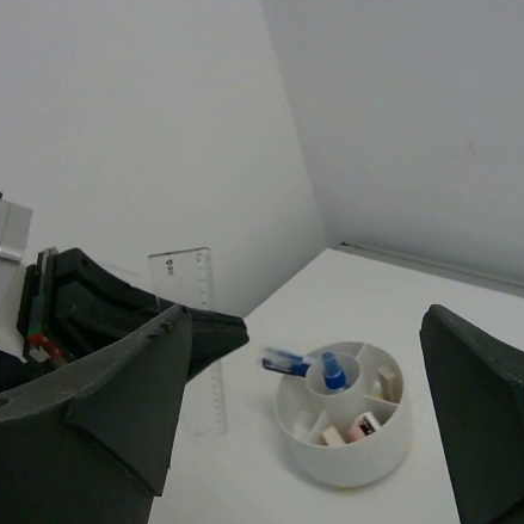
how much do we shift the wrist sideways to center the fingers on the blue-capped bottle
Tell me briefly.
Approximately 0.026 m to the right.

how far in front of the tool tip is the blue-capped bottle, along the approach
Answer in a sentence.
I'd say 0.138 m.

